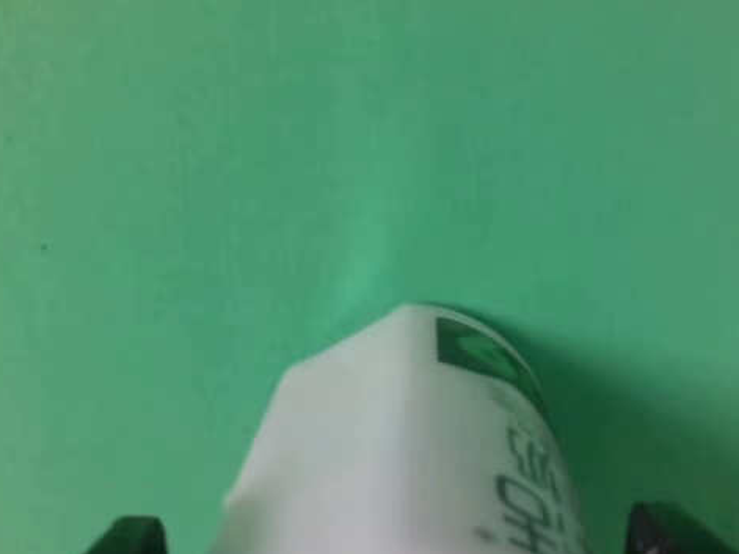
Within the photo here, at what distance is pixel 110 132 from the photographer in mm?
199

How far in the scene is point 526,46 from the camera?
18.9 centimetres

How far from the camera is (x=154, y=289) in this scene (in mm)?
206

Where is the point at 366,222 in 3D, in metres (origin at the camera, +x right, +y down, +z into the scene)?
(-0.001, -0.011, 0.199)

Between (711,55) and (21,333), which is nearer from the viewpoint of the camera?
(711,55)

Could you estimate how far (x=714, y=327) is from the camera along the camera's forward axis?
19.8 cm

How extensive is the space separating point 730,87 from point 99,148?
12.6 centimetres

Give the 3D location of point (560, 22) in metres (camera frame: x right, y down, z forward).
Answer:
(0.037, -0.049, 0.188)

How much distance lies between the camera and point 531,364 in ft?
0.667

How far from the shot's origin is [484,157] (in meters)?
0.194

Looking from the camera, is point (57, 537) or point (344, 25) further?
point (57, 537)

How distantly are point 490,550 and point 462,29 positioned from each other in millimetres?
115

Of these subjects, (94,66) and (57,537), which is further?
(57,537)

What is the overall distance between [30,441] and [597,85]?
145 mm

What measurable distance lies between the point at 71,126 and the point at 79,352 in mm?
49

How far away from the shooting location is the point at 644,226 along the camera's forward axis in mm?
195

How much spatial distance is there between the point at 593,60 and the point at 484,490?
103 mm

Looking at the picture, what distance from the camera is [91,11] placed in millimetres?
194

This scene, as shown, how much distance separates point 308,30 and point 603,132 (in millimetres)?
62

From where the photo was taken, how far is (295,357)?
0.679 feet

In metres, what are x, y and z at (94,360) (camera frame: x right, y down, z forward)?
(-0.061, 0.018, 0.211)
